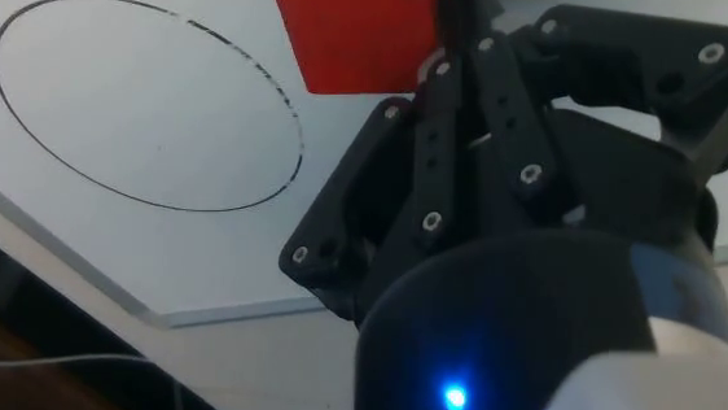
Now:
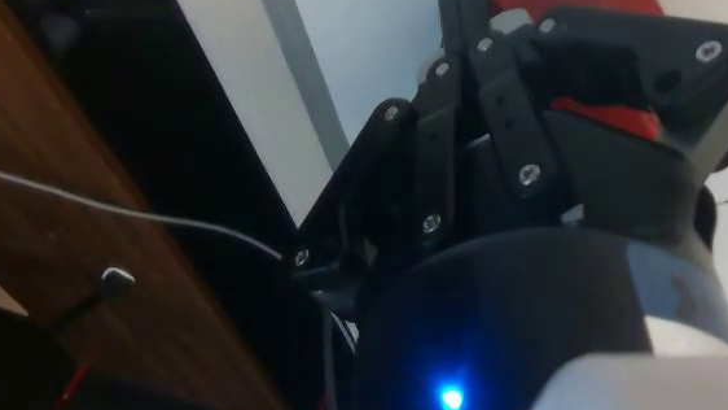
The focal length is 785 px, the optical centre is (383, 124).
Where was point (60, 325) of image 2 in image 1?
out of view
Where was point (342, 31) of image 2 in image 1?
out of view
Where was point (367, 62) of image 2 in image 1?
[1, 159]
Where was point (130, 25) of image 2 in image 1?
out of view
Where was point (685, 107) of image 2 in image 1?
moved
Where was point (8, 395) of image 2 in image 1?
out of view
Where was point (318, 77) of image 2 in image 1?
out of view
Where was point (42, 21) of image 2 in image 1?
out of view
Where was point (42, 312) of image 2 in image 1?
out of view
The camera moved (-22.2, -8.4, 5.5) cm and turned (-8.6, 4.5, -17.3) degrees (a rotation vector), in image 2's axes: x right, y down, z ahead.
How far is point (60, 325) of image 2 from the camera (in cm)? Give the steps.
Match in image 1: out of view, so can't triangulate
Depth by eye ≈ 83.3 cm
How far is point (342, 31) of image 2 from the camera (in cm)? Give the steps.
Match in image 1: out of view, so can't triangulate
Depth by eye ≈ 34.6 cm
